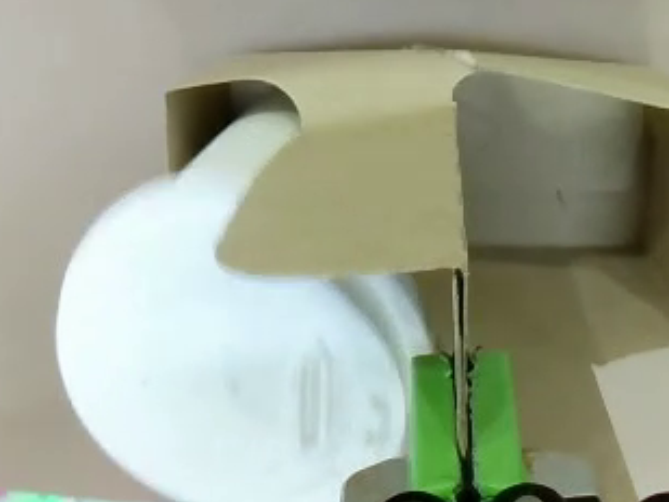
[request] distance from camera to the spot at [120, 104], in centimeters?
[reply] Looks like 33.3 cm.
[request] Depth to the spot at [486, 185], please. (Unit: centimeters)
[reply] Close to 32.8 cm.
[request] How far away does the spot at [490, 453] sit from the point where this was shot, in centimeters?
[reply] Close to 12.0 cm.
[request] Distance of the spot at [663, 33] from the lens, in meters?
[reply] The camera is 0.297 m from the spot at [663, 33].
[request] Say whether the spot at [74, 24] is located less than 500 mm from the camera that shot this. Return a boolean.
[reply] True
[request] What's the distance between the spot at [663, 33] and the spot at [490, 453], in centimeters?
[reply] Looks like 24.2 cm.
